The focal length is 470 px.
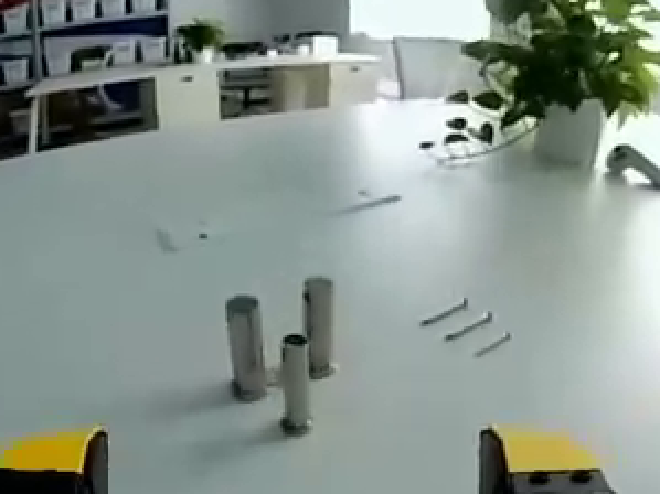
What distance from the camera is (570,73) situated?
67.4cm

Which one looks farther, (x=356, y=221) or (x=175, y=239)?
(x=356, y=221)

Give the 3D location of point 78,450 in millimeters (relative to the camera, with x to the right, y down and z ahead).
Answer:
(-54, 45, 85)

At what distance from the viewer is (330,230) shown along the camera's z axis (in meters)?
0.50

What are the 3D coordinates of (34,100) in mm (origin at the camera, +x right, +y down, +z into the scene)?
(-1867, -936, 2448)

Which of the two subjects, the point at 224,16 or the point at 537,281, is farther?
the point at 224,16

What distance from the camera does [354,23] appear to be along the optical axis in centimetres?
410.3

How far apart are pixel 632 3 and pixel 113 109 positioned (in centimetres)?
453.5

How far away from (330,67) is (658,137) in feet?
7.97

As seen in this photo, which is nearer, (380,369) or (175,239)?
(380,369)

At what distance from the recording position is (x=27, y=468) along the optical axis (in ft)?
0.24

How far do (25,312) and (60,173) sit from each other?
45.8 centimetres

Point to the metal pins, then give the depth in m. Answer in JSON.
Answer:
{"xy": [296, 387], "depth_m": 0.240}

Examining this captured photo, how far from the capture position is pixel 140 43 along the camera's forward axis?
173.25 inches

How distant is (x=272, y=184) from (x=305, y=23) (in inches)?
186.75

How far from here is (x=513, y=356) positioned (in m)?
0.32

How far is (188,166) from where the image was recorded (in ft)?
2.36

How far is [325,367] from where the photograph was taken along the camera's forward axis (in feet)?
0.98
